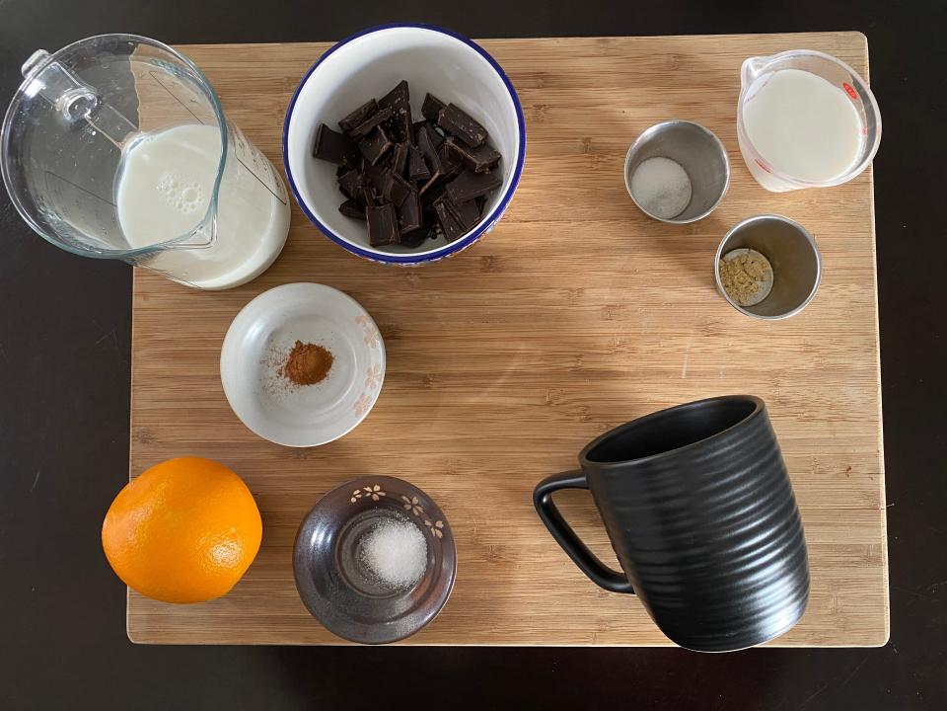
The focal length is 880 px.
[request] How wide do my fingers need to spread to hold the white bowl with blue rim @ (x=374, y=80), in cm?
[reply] around 11.8 cm
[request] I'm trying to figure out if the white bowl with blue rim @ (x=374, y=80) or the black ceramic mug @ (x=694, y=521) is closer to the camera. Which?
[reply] the black ceramic mug
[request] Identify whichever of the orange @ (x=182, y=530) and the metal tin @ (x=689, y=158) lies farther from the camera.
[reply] the metal tin
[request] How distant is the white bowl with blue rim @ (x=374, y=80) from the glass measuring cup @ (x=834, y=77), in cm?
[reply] around 24.4 cm
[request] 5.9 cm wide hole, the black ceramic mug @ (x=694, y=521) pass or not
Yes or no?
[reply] no
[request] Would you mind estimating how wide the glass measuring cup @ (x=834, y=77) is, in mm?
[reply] around 73 mm
